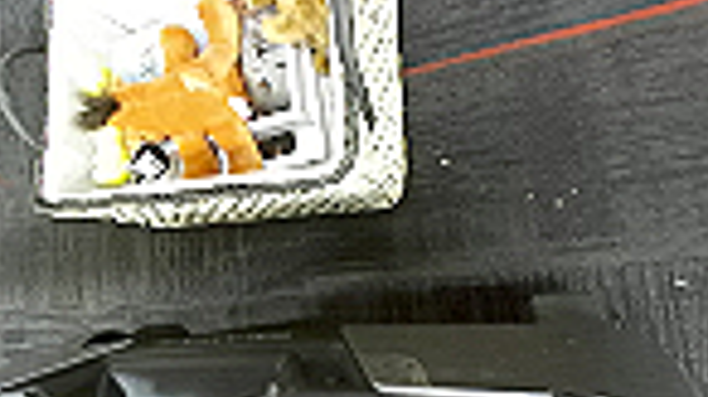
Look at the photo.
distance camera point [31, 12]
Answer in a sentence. From the viewpoint of this photo, point [31, 12] is 786 millimeters away.
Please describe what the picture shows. The picture shows a light-coloured woven basket holding an orange item and other assorted objects on a dark, wood-grained surface, with a thin red line to the right and dark equipment along the bottom edge.
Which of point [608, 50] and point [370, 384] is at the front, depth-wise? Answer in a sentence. Of point [608, 50] and point [370, 384], nearest the camera position is point [370, 384].
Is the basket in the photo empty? No, the basket contains several objects.
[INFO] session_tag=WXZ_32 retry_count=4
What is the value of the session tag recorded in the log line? WXZ_32
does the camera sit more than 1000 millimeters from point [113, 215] No
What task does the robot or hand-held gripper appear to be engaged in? It appears to be picking up items from a container or placing them into it.
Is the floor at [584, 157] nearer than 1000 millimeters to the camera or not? Yes
